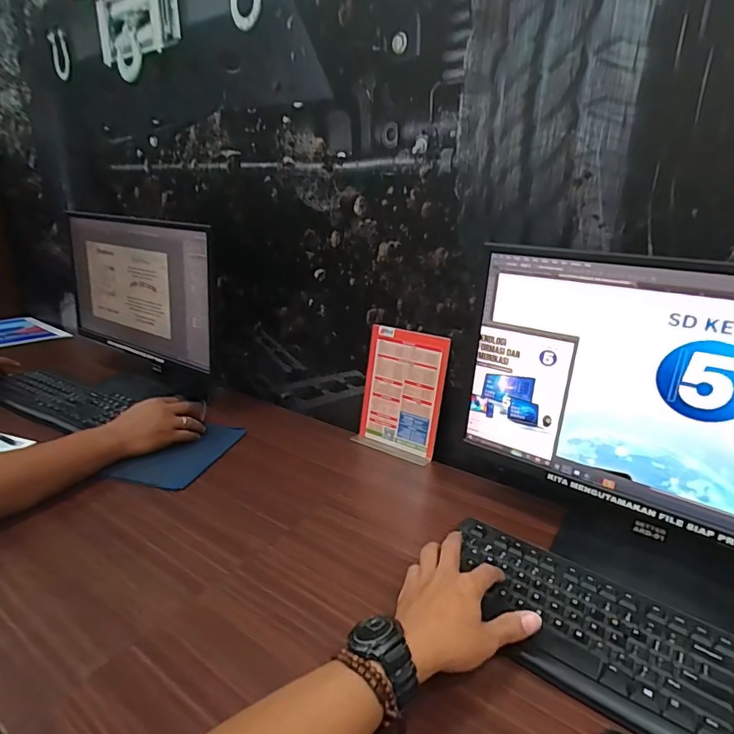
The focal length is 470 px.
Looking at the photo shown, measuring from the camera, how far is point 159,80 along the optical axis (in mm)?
1032

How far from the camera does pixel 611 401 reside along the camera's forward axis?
1.783 ft

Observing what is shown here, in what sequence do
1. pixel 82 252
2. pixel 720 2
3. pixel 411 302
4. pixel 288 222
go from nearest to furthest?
pixel 720 2 → pixel 411 302 → pixel 288 222 → pixel 82 252

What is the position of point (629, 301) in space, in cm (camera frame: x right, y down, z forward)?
(28.9, -7.2, 51.3)

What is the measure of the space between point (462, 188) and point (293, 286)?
38.7 cm

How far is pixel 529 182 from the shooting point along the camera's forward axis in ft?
2.104

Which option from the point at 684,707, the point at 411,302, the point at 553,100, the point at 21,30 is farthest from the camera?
the point at 21,30

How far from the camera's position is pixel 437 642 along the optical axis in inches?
14.68

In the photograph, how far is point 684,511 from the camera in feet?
1.692

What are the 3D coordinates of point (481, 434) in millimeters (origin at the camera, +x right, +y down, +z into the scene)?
(160, 95, 654)

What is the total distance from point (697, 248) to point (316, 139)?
0.608 m

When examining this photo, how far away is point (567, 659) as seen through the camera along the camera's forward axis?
0.425m

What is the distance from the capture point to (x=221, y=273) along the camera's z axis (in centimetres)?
100.7

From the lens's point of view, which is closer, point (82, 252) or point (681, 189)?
point (681, 189)

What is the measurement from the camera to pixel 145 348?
100.1 cm

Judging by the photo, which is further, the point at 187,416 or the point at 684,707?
the point at 187,416

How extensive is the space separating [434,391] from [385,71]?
0.511 m

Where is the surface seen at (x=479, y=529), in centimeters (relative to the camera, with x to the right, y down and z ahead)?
(14.2, 20.6, 59.0)

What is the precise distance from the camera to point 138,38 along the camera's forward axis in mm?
1032

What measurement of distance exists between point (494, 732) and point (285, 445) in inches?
21.63

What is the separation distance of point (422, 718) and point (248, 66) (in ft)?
3.372

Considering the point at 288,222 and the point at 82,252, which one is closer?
the point at 288,222

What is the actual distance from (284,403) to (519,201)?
627mm
